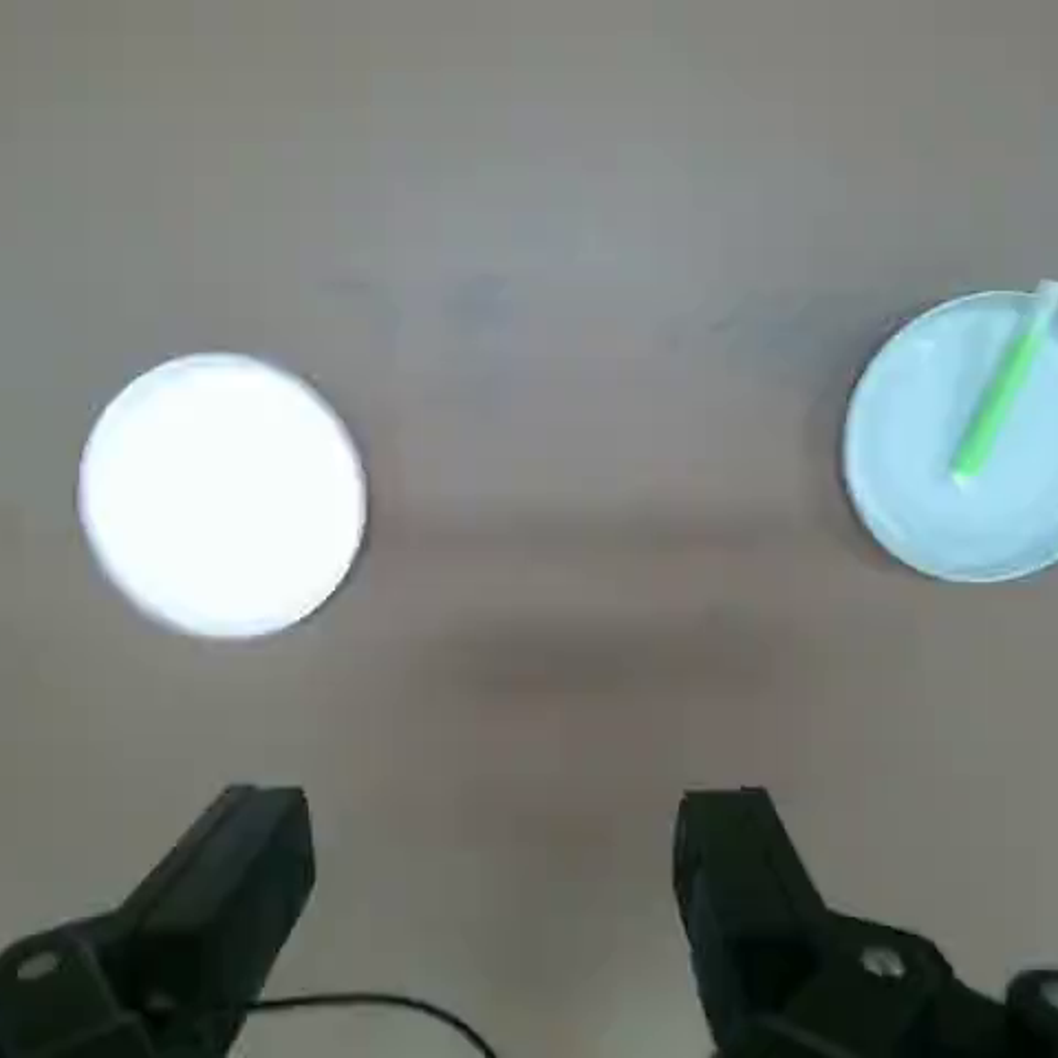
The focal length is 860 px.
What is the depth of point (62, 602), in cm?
58.2
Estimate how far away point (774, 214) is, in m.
0.54
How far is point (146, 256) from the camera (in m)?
0.55
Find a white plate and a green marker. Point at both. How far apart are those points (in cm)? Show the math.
White plate: at (1054, 479), depth ~ 55.8 cm
Green marker: at (1010, 375), depth ~ 53.7 cm
Gap in the image plane ~ 7.6 cm
Depth gap = 55.8 - 53.7 = 2.1 cm
Distance = sqrt(gap in the image plane**2 + depth gap**2) = sqrt(7.6**2 + 2.1**2) = 7.9 cm
